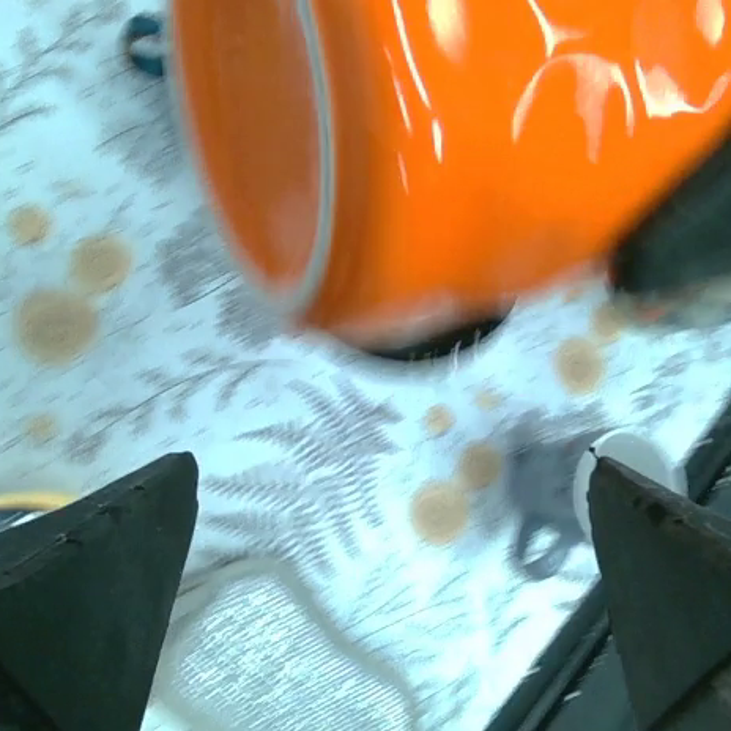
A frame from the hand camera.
Operator: Should the hand be moved left or right to match up with the mug at pixel (467, 142)? Format: JSON
Robot: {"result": "right"}
